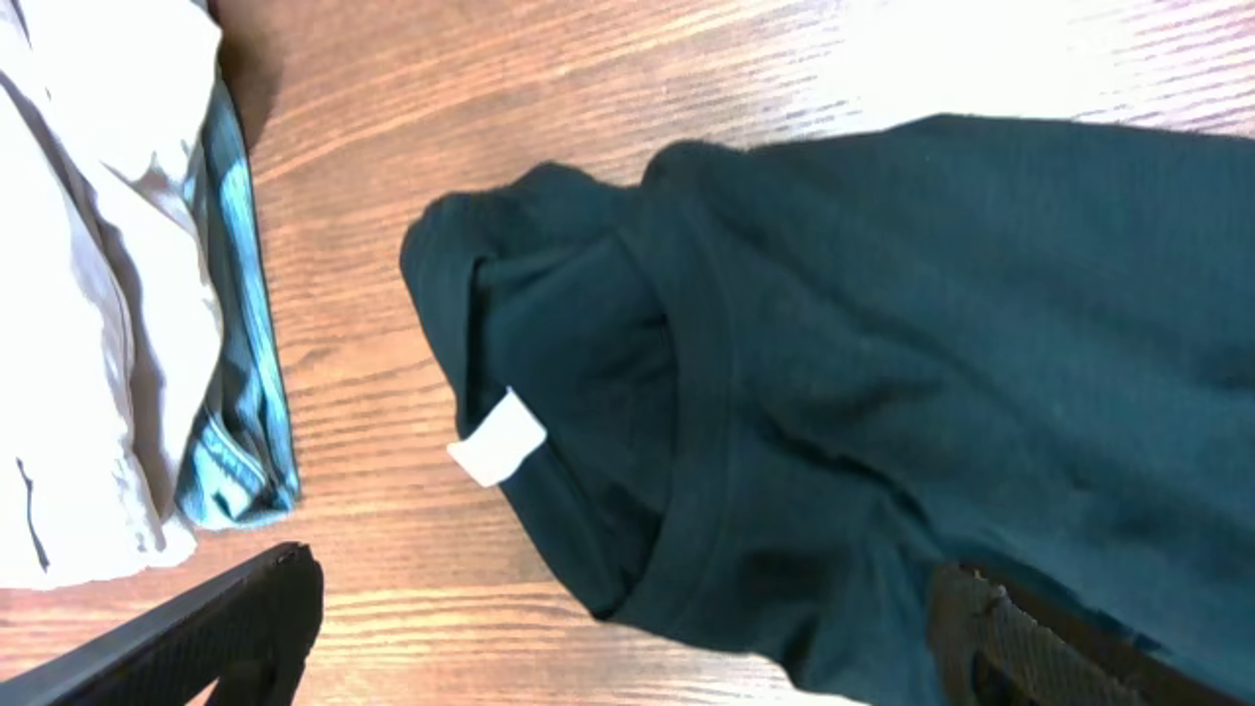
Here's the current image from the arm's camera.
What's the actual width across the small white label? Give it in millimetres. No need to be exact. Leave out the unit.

23

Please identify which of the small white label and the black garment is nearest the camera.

black garment

